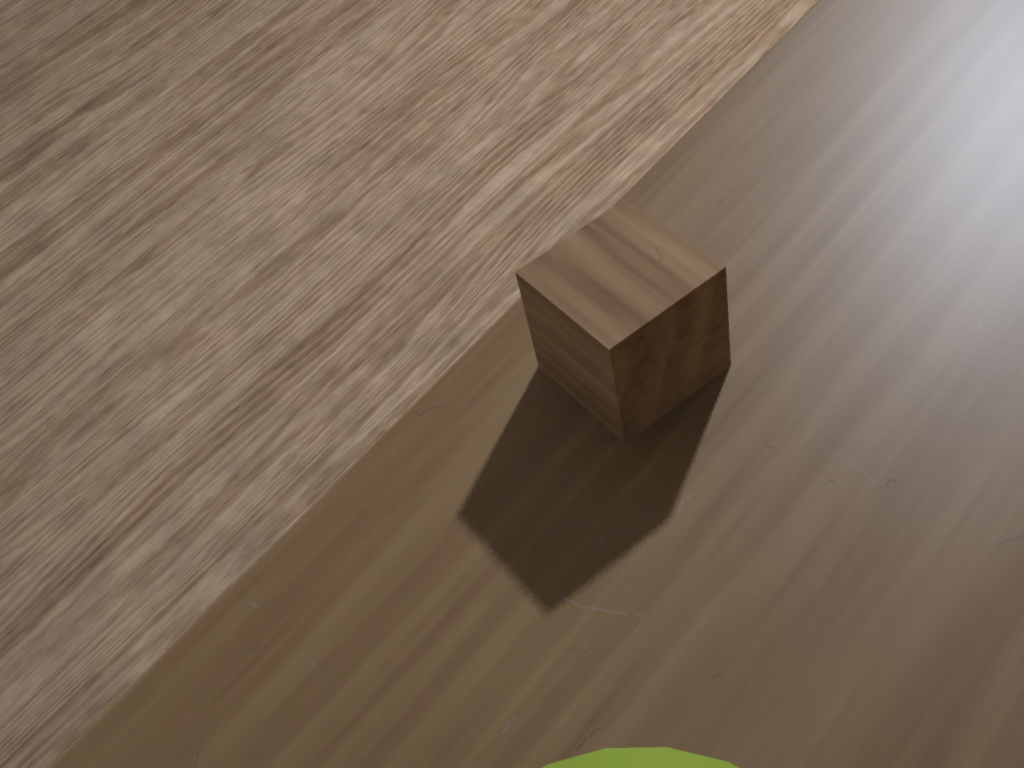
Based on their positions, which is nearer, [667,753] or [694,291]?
[667,753]

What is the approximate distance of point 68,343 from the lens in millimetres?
1476

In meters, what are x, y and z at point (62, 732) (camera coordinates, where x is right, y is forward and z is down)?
(-0.433, 1.123, 0.336)

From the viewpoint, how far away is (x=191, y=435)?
4.393 feet

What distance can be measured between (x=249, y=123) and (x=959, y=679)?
1.65m

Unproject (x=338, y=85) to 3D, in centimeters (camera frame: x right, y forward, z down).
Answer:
(-25.8, 173.3, -44.4)

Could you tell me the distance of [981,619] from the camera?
0.627ft

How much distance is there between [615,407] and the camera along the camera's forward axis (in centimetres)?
21.9

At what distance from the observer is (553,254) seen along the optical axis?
22.3 cm

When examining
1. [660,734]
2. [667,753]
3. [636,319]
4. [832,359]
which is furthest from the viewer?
[832,359]

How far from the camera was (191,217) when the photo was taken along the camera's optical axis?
1595mm

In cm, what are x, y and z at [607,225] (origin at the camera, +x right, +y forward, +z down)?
(1.8, 22.6, -3.1)

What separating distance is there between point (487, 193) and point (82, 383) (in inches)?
22.02

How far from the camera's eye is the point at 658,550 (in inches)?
8.27

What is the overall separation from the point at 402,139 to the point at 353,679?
1.48 m

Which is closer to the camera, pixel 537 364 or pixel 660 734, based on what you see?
pixel 660 734

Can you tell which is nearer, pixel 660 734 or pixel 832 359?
pixel 660 734

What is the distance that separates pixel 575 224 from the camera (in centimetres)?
145.0

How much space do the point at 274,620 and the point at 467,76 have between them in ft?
5.10

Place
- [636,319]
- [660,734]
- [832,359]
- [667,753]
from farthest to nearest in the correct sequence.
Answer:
[832,359], [636,319], [660,734], [667,753]

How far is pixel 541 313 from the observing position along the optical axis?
22.3 cm

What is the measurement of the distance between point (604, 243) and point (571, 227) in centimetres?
123.8

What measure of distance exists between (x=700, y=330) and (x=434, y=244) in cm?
127.1
